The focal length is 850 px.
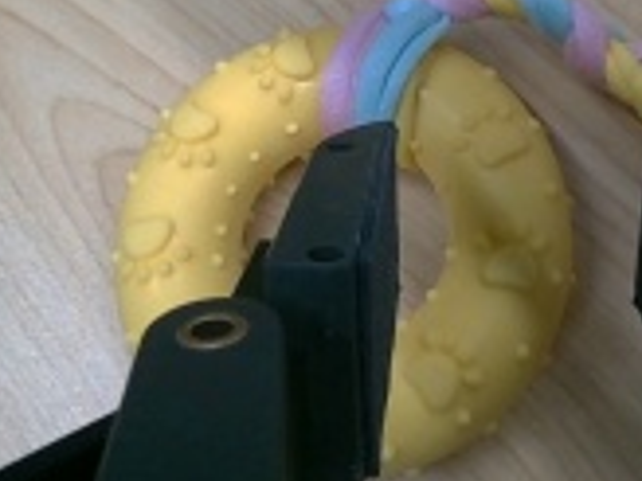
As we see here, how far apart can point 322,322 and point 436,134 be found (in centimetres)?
5.6

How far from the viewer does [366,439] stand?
80 mm

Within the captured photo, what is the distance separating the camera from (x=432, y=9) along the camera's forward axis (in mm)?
128

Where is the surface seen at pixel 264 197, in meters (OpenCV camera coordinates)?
(-0.008, -0.007, 0.130)

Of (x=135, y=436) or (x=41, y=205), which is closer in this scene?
(x=135, y=436)

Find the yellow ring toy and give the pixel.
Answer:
[272,228]

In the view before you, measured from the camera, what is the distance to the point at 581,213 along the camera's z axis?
0.134m

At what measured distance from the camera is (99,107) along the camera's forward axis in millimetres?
158

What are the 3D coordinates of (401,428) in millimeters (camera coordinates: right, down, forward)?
(11, 25, 117)

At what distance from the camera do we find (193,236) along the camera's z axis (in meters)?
0.129

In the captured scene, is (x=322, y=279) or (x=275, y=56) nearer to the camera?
(x=322, y=279)

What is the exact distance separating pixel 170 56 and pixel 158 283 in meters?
0.052

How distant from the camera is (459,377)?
11.6 centimetres

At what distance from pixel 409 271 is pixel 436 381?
0.071 feet

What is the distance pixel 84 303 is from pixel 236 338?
0.271ft

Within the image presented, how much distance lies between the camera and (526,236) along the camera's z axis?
4.67 inches

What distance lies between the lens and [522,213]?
0.391 feet

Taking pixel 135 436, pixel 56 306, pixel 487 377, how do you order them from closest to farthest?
pixel 135 436 < pixel 487 377 < pixel 56 306
